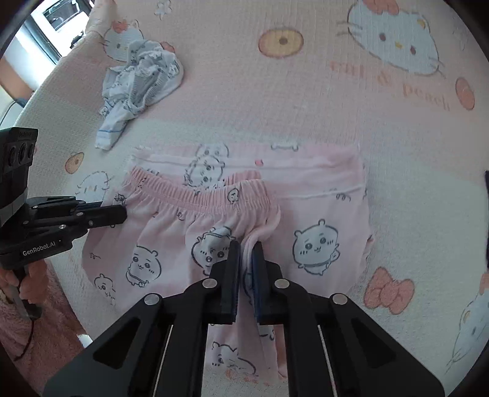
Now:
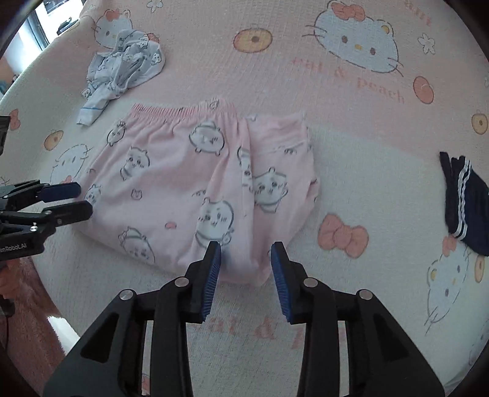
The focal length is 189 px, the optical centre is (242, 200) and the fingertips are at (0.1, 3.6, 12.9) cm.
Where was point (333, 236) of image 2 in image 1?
[380, 293]
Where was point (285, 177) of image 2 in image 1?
[336, 232]
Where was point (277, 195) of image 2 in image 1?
[326, 254]
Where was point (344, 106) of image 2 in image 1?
[393, 121]
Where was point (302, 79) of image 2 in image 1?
[344, 88]
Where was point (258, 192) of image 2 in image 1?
[304, 252]
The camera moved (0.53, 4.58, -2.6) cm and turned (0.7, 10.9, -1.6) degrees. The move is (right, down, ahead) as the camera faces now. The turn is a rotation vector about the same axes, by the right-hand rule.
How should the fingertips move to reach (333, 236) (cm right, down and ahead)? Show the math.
Same point in image 1: (380, 293)
Lens distortion: too large to triangulate
Depth by eye ≈ 14.6 cm
Right of the camera ≈ 7.8 cm
Down from the camera ≈ 3.1 cm
Offset = (right, down, depth) - fingertips = (7.8, 3.1, 14.6) - (0.1, 3.6, 12.9) = (7.7, -0.5, 1.7) cm
If I closed now, would that point be between the fingertips? no
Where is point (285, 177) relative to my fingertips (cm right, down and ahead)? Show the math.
Same point in image 1: (336, 232)
Lens distortion: large, but it has little effect on this depth
Corrected for the turn = (336, 232) rotated by (-0.7, -10.9, 1.6) degrees = (294, 234)
Parallax in y = 234 - 177 = 57 px
Pixels from centre = 234 - 200 = 34 px
Depth = (focal length · move down - pixels from centre · move ahead) / parallax = (189 · 4.58 - 34 · (-2.6)) / 57 = (865.62 - (-88.4)) / 57 = 954.02 / 57 = 16.7 cm
Right of the camera = (x - centre x) · depth / focal length = (285 - 242) · 16.7 / 189 = 3.8 cm
Down from the camera = (y - centre y) · depth / focal length = (177 - 200) · 16.7 / 189 = -2.0 cm
Offset = (right, down, depth) - fingertips = (3.8, -2.0, 16.7) - (0.1, 3.6, 12.9) = (3.7, -5.6, 3.8) cm
If I closed now, would that point be between the fingertips? no
